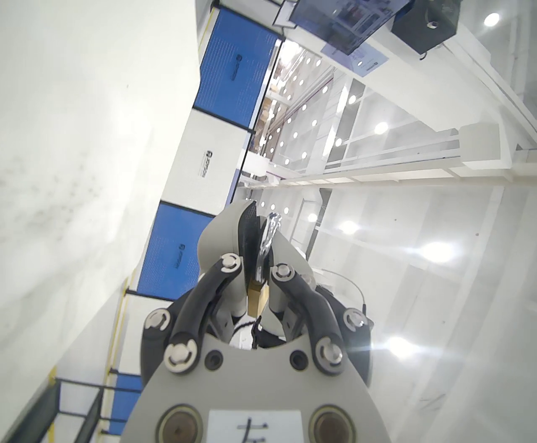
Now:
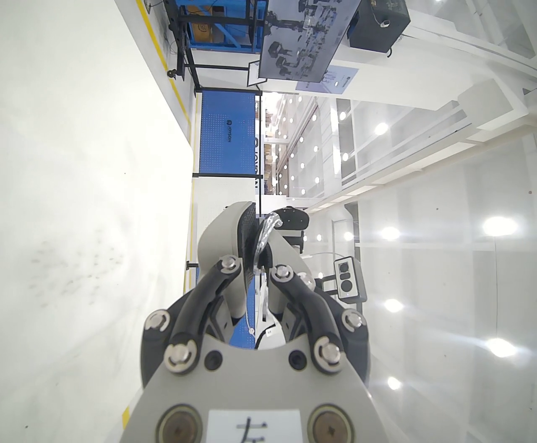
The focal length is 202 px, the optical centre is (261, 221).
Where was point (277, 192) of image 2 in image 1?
[262, 153]
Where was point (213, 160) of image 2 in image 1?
[209, 94]
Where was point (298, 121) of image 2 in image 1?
[307, 85]
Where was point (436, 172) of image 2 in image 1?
[409, 188]
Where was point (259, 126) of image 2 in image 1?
[269, 76]
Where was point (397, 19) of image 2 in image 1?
[445, 26]
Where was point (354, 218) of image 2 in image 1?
[323, 203]
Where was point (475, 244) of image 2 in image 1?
[412, 260]
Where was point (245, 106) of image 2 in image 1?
[260, 46]
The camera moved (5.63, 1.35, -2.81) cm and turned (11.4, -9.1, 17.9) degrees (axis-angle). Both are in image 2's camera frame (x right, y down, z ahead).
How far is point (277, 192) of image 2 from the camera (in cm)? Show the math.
In image 1: (262, 153)
Lens distortion: small
Corrected for the turn = (262, 153) rotated by (-11.4, 9.1, -17.9) degrees = (279, 193)
Parallax in x = 279 − 277 = 2 px, too small to triangulate
Estimated depth ≈ 761.4 cm
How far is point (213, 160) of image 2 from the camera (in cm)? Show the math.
In image 1: (209, 94)
Lens distortion: small
Corrected for the turn = (209, 94) rotated by (-11.4, 9.1, -17.9) degrees = (219, 162)
Parallax in x = 219 − 213 = 6 px, too small to triangulate
Estimated depth ≈ 318.0 cm
